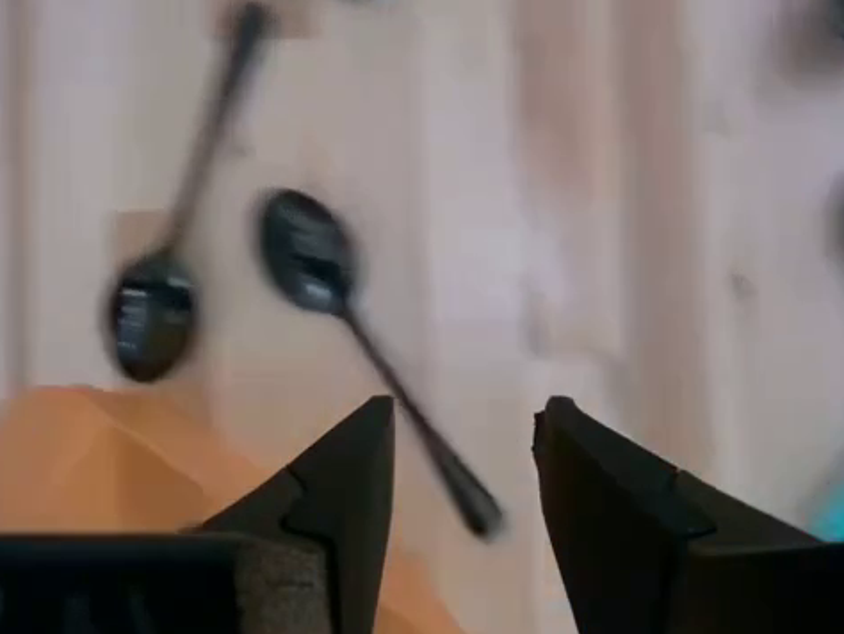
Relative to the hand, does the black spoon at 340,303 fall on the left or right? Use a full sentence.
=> From the hand's current position, the black spoon at 340,303 is to the left.
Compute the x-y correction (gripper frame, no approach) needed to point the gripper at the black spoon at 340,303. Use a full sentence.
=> The gripper should go 4.0 cm to the left and 2.3 cm down.
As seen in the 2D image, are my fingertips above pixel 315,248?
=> No.
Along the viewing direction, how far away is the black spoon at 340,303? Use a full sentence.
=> From the viewpoint of this photo, the black spoon at 340,303 is 24.7 cm away.
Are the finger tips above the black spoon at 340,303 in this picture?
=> No.
